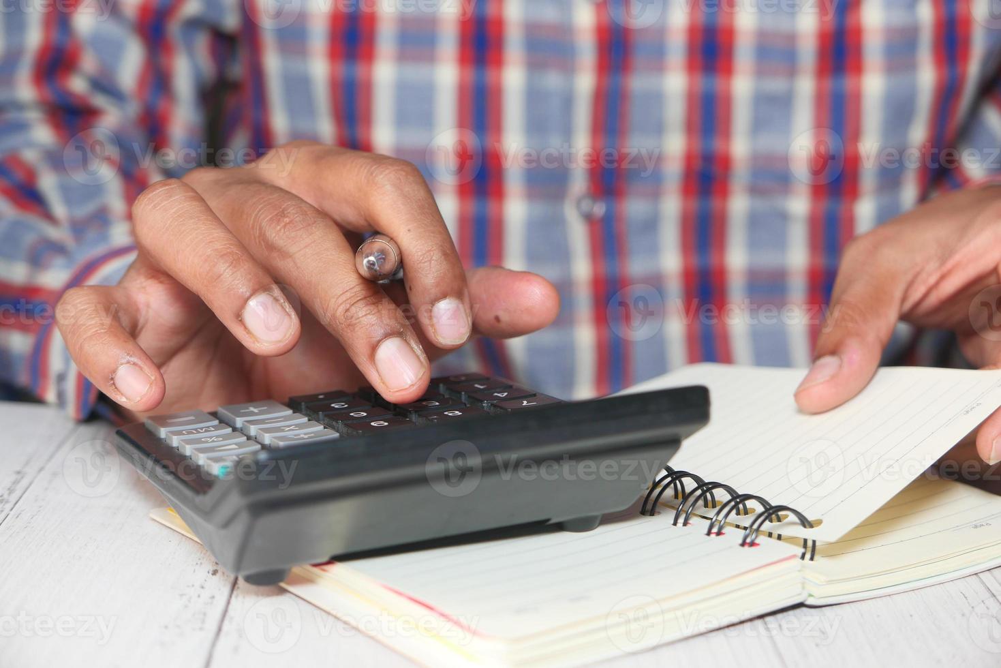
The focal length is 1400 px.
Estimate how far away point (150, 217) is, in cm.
51.0
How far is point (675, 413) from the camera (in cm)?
40.8
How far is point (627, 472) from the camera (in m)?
0.417
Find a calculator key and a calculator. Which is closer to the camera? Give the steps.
Calculator key: at (178, 422), depth ≈ 47.3 cm
Calculator: at (401, 465), depth ≈ 38.3 cm
Depths: 38.3 < 47.3
Closer to the camera: calculator
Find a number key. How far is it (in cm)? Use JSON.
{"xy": [499, 395], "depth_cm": 48.2}
